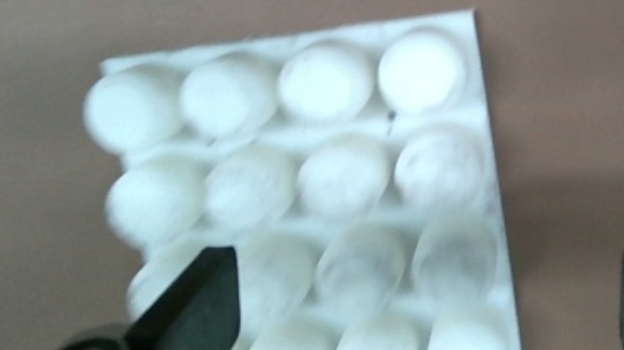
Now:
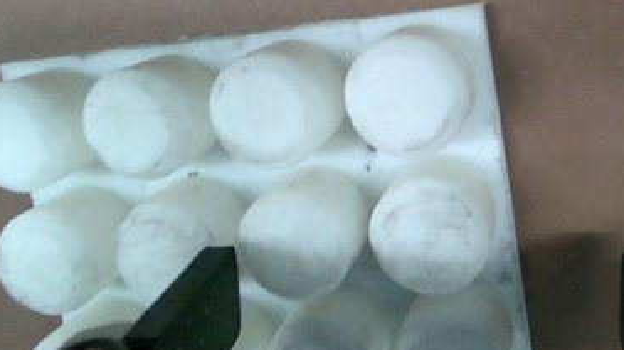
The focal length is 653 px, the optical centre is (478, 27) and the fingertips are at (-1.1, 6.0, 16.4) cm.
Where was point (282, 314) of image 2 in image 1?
[329, 238]
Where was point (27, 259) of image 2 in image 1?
[133, 205]
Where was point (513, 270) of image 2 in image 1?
[496, 203]
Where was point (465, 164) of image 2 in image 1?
[461, 126]
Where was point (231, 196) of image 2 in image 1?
[285, 157]
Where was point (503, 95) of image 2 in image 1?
[487, 76]
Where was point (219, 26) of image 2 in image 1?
[276, 28]
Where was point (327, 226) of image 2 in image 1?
[364, 170]
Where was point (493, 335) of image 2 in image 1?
[484, 248]
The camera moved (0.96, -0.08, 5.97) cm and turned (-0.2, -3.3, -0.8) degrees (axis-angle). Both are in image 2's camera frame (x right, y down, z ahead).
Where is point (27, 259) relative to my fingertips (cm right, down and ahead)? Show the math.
Match in image 1: (133, 205)
Lens distortion: small
Without the rotation = (133, 205) rotated by (0.2, 3.3, 0.8) degrees = (178, 193)
Shift in x = 178 - 27 = 151 px
Pixels from centre = 178 - 478 = -300 px
Depth = (focal length · move right - pixels from centre · move ahead) / shift = (653 · 0.96 - (-300) · 5.97) / 151 = (626.88 - (-1791)) / 151 = 2417.88 / 151 = 16.0 cm
Right of the camera ≈ -11.2 cm
Down from the camera ≈ 5.8 cm
From the fingertips = (right, down, depth) - fingertips = (-11.2, 5.8, 16.0) - (-1.1, 6.0, 16.4) = (-10.1, -0.2, -0.4) cm
Would closing now pinch that exact spot? no
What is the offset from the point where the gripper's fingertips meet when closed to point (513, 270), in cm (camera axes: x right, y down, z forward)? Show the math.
Match in image 1: (496, 203)
Lens distortion: small
Without the rotation = (496, 203) rotated by (0.2, 3.3, 0.8) degrees = (531, 202)
Shift in y = 202 - 270 = -68 px
Pixels from centre = 202 - 27 = 175 px
Depth = (focal length · move down - pixels from centre · move ahead) / shift = (653 · (-0.08) - 175 · 5.97) / (-68) = (-52.24 - 1044.75) / (-68) = -1096.99 / (-68) = 16.1 cm
Right of the camera = (x - centre x) · depth / focal length = (513 - 478) · 16.1 / 653 = 0.9 cm
Down from the camera = (y - centre y) · depth / focal length = (270 - 27) · 16.1 / 653 = 6.0 cm
From the fingertips = (right, down, depth) - fingertips = (0.9, 6.0, 16.1) - (-1.1, 6.0, 16.4) = (2.0, 0.0, -0.3) cm
Would closing now pinch that exact spot? yes
